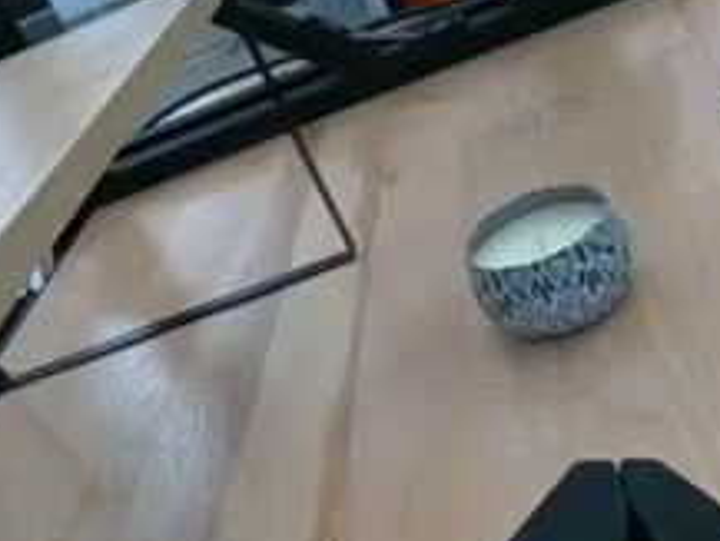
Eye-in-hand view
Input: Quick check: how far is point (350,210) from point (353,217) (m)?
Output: 0.010 m.
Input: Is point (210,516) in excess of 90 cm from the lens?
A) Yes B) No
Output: B
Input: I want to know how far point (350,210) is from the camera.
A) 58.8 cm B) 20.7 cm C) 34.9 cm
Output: A
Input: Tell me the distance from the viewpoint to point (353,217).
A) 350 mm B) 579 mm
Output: B
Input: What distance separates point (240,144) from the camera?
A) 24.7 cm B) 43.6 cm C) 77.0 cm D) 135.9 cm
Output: C
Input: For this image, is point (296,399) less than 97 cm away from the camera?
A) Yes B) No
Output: A
